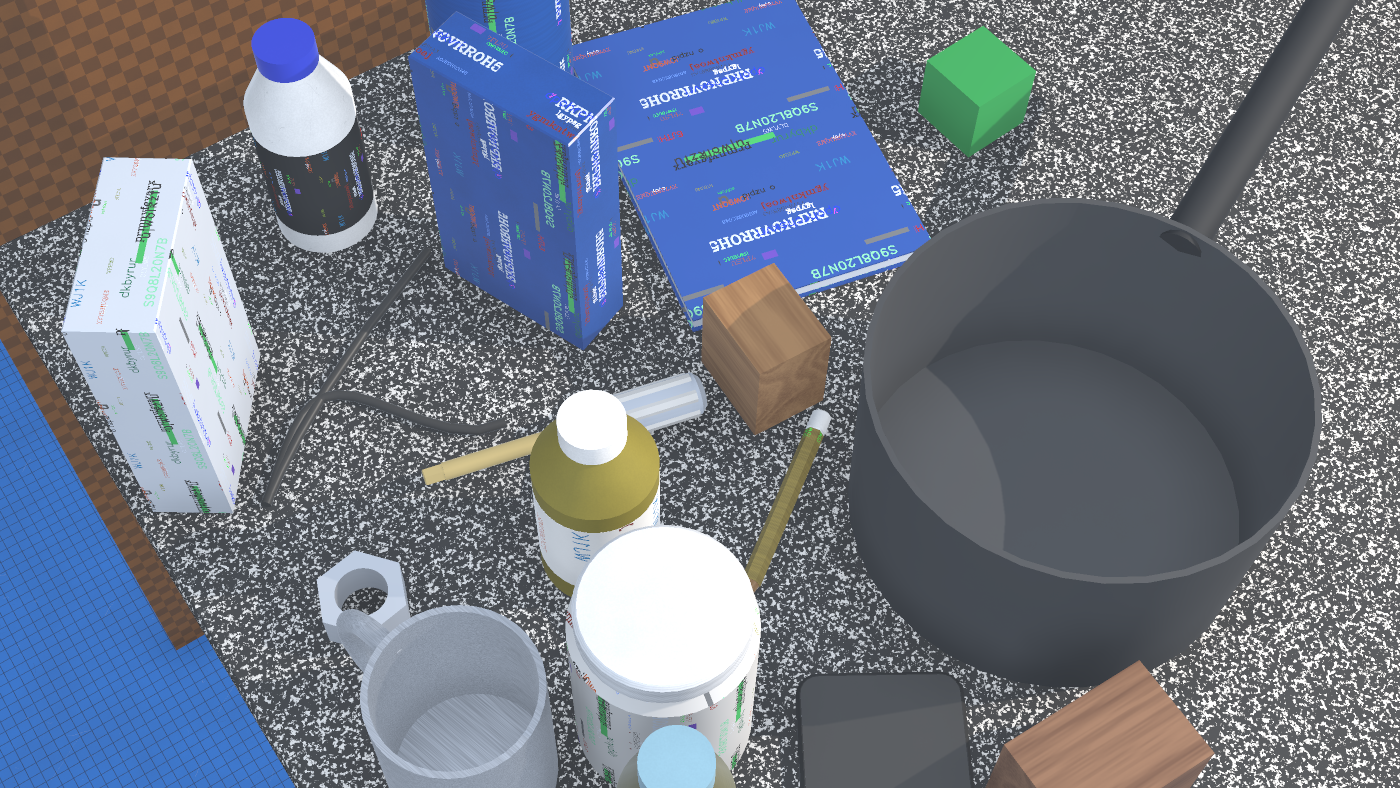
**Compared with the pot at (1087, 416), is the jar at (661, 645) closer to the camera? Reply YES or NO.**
YES

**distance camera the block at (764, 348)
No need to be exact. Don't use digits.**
eighty-six centimetres

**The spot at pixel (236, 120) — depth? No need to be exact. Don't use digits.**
one hundred twenty-nine centimetres

